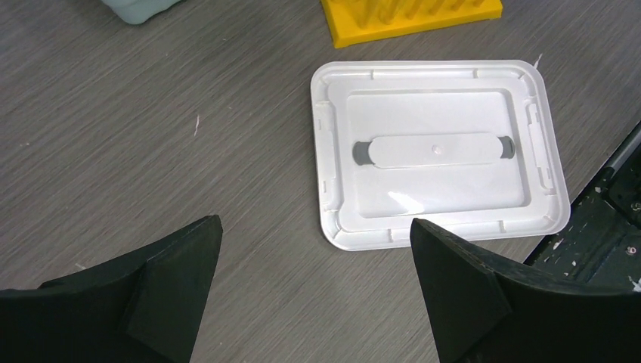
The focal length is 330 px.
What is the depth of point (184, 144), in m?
0.364
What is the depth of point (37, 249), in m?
0.327
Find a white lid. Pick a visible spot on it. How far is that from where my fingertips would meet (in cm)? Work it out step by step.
Where the fingertips would meet: at (313, 222), depth ≈ 14.9 cm
White lid: at (423, 120), depth ≈ 39.7 cm
Ahead = object depth - fingertip depth = 39.7 - 14.9 = 24.8 cm
Right of the fingertips ≈ 12.9 cm
Down from the fingertips ≈ -9.3 cm
Total distance = sqrt(ahead^2 + right^2 + down^2) = sqrt(24.8^2 + 12.9^2 + (-9.3)^2) = 29.5 cm
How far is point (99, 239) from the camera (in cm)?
33.5
